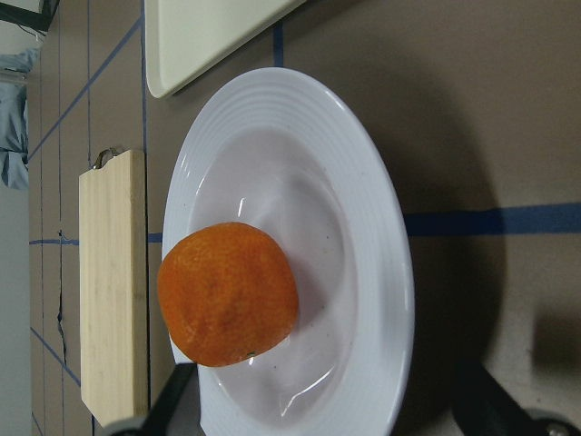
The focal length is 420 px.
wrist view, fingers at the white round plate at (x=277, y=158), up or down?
up
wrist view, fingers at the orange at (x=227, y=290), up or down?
up
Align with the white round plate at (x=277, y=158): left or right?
left
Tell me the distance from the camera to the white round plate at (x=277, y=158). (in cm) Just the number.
23.1
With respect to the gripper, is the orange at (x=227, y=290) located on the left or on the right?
left
